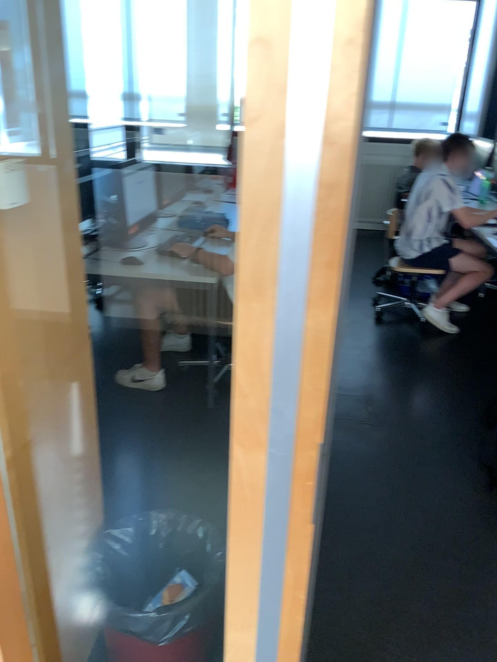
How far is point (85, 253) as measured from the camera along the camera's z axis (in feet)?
9.54

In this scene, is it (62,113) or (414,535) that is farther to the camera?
(414,535)

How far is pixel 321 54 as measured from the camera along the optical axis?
1.88ft

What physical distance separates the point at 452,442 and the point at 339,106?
244 centimetres

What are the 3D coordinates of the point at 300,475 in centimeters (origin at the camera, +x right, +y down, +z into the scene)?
(8, 22, 79)

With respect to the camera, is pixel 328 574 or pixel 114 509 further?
pixel 328 574

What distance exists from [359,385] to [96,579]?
2029mm

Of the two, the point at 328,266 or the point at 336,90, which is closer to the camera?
the point at 336,90

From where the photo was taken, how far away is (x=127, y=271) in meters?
2.75

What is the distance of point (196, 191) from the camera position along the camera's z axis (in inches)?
172

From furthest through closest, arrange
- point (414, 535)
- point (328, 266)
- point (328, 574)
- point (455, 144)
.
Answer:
1. point (455, 144)
2. point (414, 535)
3. point (328, 574)
4. point (328, 266)

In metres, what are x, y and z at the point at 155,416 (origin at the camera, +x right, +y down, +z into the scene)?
(-0.47, 0.47, 2.81)

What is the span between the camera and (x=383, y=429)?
277 cm

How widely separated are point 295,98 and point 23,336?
2.53 feet

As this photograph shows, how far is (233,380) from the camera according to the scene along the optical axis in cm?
74

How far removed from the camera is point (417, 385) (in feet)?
10.6

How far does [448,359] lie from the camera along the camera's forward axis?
3533 millimetres

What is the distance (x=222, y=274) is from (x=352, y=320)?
177 centimetres

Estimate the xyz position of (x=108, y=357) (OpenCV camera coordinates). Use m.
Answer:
(-0.71, 0.17, 2.81)

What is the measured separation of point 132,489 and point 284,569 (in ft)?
4.77

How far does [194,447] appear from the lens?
101 inches

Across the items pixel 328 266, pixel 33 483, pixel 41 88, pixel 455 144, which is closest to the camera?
pixel 328 266

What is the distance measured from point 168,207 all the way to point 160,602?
3040 millimetres
